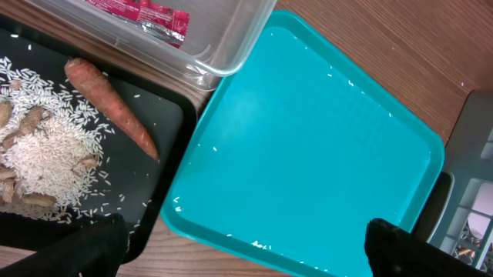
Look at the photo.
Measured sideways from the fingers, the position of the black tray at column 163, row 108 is 94 millimeters left.
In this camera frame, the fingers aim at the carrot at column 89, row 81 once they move up.
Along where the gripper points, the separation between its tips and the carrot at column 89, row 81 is 163 millimeters.
